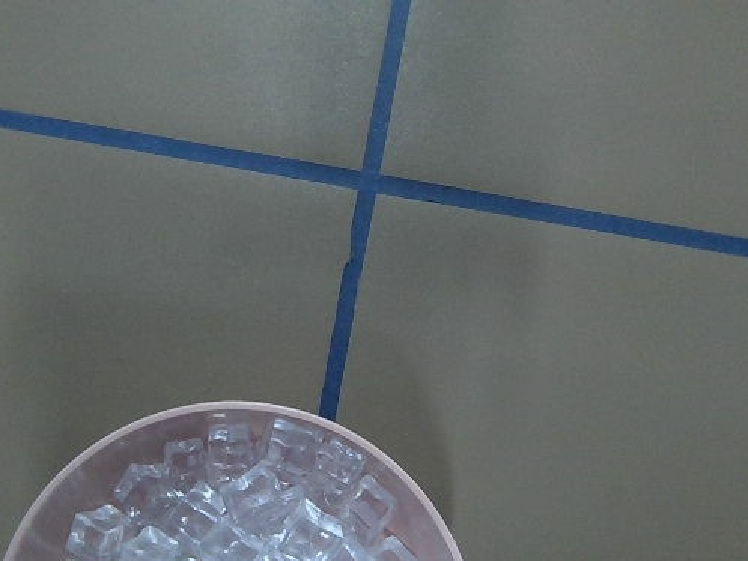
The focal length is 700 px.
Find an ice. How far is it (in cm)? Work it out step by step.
Pixel: (97, 533)
Opposite edges: (73, 525), (121, 540)
Apparent size = √((121 − 73)² + (540 − 525)²) = 50 px
True size ≈ 2.3 cm
Distance = focal length × true size ÷ apparent size = 700 × 2.3 ÷ 50 = 32.2 cm
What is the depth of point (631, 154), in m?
0.380
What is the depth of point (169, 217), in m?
0.383
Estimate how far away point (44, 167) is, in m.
0.383
